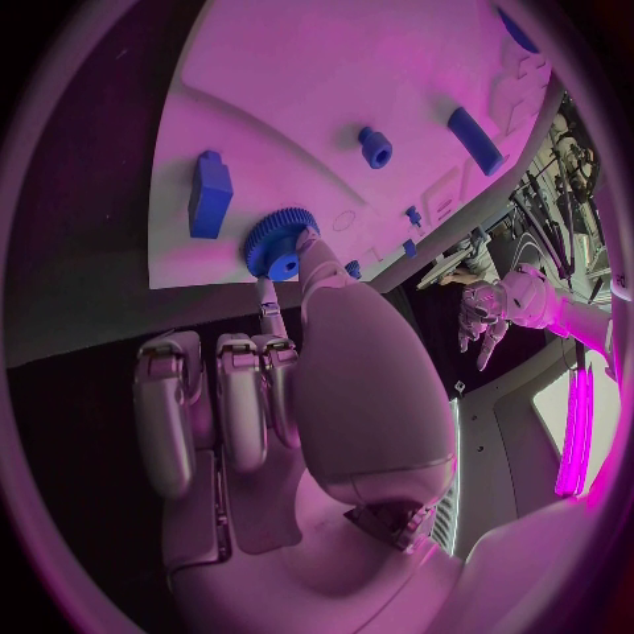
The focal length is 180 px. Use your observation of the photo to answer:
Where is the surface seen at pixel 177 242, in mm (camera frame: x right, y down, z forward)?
(-80, -36, 85)

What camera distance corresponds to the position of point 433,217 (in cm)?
20.5

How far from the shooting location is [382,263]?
0.309 m

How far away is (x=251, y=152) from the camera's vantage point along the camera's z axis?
65 mm

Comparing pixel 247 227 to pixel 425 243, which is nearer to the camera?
pixel 247 227

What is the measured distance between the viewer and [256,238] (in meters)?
0.105

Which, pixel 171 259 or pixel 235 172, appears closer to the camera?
pixel 235 172

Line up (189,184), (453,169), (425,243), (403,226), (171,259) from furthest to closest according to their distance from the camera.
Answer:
(425,243) → (403,226) → (453,169) → (171,259) → (189,184)

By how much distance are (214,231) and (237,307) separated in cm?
14.1

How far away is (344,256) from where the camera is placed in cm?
21.3

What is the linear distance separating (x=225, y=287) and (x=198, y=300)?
2.8 centimetres

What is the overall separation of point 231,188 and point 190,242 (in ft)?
0.188

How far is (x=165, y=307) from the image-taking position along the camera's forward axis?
125 mm

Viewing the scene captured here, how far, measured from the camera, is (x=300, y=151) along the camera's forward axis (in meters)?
0.075

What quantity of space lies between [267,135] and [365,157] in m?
0.046

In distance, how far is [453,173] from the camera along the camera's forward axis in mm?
131

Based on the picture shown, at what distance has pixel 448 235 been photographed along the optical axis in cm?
37.2

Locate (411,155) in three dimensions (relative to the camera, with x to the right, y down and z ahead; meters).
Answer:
(0.072, -0.094, 0.096)

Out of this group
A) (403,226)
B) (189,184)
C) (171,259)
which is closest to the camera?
(189,184)

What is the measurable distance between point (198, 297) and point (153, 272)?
52 millimetres

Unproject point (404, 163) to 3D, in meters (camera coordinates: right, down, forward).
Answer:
(0.069, -0.091, 0.102)

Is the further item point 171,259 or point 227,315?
point 227,315

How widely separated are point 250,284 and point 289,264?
0.064 m
